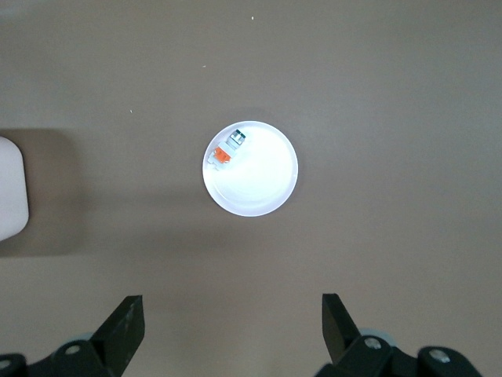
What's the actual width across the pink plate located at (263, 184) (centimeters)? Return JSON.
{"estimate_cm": 18.5}
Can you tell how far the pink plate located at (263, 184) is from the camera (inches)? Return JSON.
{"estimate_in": 23.7}
